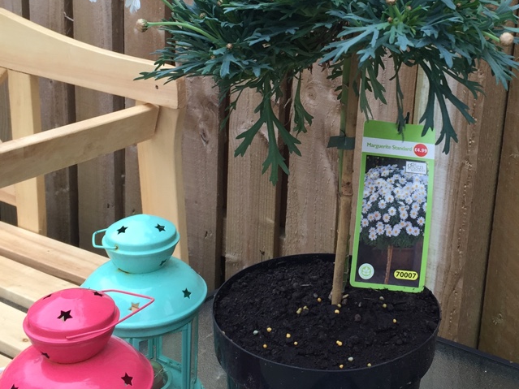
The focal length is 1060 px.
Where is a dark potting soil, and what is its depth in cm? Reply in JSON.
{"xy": [318, 324], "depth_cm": 96.6}
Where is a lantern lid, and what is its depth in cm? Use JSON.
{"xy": [157, 286], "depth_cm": 103.5}
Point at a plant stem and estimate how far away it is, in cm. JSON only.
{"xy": [343, 177], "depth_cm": 96.8}
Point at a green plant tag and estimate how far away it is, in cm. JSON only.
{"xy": [392, 207], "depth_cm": 95.2}
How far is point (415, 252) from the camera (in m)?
0.963
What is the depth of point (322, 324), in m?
0.965
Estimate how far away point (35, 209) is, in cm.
146.3
